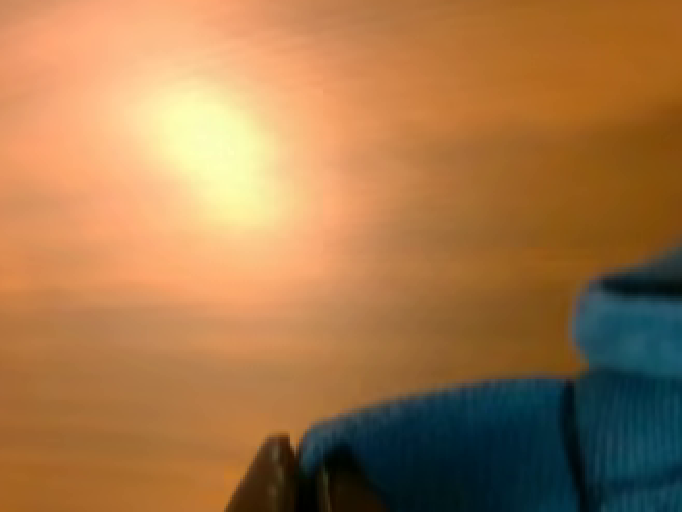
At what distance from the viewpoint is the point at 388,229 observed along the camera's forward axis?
272 mm

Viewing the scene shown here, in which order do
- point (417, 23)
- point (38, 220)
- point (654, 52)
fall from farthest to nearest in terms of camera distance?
point (38, 220), point (417, 23), point (654, 52)

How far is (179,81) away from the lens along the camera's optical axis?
0.304 m

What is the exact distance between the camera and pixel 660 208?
0.232 m

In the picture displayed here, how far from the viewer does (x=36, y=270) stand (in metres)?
0.355

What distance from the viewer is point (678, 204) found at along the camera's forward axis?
0.753 feet

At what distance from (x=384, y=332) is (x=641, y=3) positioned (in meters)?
0.153

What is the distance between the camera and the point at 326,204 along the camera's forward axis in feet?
0.926

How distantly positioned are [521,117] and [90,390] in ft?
0.832

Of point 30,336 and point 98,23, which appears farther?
point 30,336

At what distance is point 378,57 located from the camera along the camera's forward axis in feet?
0.869

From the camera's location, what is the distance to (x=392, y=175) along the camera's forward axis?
26.9 cm

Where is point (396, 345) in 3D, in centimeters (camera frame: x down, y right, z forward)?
(3.6, 2.2, 27.7)

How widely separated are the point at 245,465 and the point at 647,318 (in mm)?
186

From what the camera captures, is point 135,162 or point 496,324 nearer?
point 496,324

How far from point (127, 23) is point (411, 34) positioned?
14.2cm

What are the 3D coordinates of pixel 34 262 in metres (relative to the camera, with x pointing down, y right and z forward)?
(0.003, -0.165, 0.356)

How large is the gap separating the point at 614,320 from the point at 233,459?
18.1 centimetres

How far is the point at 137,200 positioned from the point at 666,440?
24.3 centimetres

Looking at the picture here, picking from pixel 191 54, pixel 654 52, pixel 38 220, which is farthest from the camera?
pixel 38 220

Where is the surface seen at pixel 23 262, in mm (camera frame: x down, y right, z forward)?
(3, -173, 359)

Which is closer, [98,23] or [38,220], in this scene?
[98,23]

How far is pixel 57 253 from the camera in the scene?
349 millimetres
